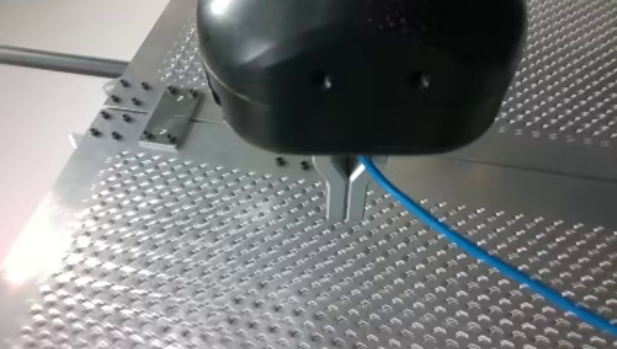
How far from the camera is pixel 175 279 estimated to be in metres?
0.448

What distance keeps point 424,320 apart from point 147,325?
262 mm

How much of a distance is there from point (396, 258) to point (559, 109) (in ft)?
0.997

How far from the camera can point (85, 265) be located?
459 millimetres

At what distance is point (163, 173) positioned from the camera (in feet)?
1.717

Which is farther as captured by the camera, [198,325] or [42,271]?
[42,271]

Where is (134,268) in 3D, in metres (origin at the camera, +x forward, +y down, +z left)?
(0.455, 0.082, 0.184)

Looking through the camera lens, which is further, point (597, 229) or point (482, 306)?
point (597, 229)

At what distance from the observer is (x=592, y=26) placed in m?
0.652

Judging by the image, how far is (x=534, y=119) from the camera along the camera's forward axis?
0.556 m

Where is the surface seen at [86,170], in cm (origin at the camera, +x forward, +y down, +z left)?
(52.7, -2.1, 27.0)

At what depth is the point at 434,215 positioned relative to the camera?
0.479 m

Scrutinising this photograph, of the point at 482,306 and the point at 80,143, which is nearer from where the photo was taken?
the point at 482,306

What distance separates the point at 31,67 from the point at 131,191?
366mm

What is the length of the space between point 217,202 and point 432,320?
0.848 feet

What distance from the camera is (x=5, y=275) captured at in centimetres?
45.4

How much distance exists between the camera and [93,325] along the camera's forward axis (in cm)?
42.3
